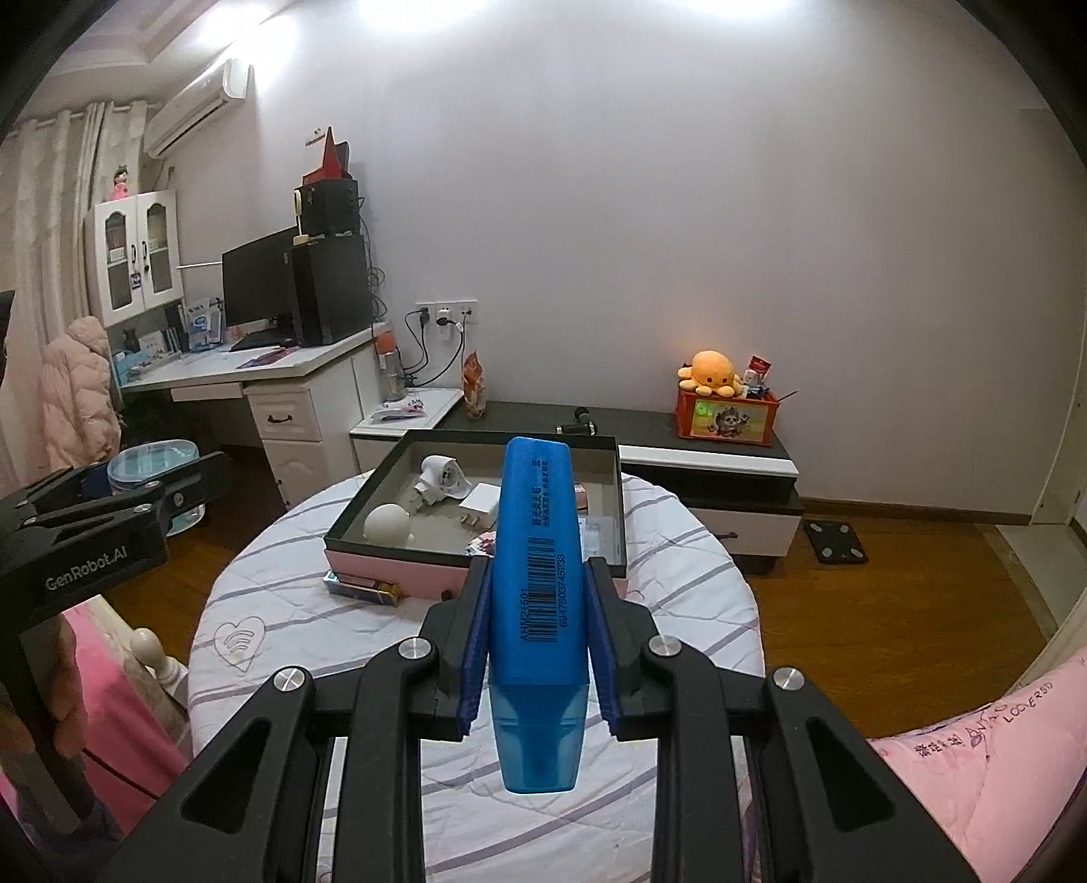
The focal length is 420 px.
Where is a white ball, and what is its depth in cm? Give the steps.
Position in the image: (388, 525)
Edge pixels: (384, 546), (389, 503)
Apparent size = sqrt((389 - 384)^2 + (546 - 503)^2) = 43 px
True size: about 4.0 cm
Depth = focal length * true size / apparent size = 420 * 4.0 / 43 = 39.1 cm
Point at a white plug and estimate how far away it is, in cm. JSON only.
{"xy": [442, 479], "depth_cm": 48.8}
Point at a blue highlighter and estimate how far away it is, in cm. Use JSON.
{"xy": [541, 578], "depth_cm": 10.4}
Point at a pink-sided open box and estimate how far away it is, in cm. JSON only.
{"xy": [381, 568], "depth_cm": 35.8}
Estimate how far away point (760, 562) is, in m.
1.289
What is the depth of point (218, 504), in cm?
169.8
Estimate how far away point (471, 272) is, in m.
1.366
